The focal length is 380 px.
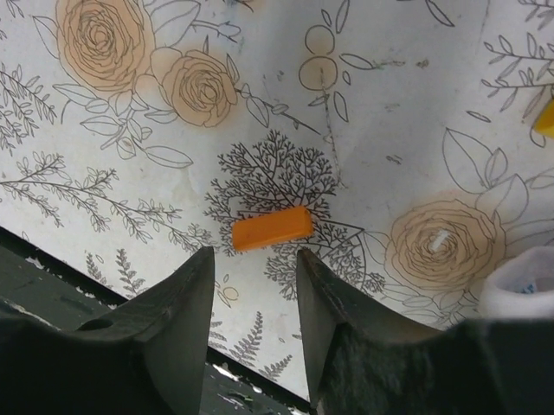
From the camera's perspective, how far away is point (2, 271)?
0.647 ft

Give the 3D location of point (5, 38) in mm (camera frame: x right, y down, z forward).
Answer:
(-107, -67, 141)

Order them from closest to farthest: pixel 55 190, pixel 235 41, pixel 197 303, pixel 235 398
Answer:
pixel 197 303 → pixel 235 41 → pixel 55 190 → pixel 235 398

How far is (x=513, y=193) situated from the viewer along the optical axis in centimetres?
12.9

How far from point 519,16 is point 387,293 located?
0.336 feet

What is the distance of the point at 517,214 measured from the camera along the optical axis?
5.18 inches

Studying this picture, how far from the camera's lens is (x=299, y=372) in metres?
0.183

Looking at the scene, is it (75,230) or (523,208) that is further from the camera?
(75,230)

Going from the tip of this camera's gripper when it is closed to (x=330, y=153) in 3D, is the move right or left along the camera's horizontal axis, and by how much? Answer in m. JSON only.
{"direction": "right", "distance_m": 0.028}

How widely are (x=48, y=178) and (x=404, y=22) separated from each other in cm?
15.7

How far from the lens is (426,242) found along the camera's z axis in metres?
0.142

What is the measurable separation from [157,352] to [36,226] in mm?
153

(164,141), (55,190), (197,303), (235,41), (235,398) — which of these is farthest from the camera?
(235,398)

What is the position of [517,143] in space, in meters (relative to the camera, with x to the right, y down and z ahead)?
(0.076, -0.020, 0.122)

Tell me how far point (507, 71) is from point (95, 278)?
0.192 metres

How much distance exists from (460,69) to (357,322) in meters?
0.086

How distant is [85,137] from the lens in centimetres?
15.2

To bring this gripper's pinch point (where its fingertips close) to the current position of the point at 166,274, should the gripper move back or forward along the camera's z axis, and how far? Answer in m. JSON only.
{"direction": "forward", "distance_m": 0.025}

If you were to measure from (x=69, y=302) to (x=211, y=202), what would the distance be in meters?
0.111

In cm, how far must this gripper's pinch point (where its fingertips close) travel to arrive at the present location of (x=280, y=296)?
2.8

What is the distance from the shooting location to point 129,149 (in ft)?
0.494

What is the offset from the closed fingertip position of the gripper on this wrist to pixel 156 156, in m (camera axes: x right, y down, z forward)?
(-0.040, -0.040, 0.000)

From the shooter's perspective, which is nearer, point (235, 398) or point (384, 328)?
point (384, 328)

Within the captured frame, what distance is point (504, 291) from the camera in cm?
11.6

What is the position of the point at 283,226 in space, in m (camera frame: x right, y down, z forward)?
(0.002, 0.007, 0.142)

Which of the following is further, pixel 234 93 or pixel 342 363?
pixel 234 93

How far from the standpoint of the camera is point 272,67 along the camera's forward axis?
0.416ft
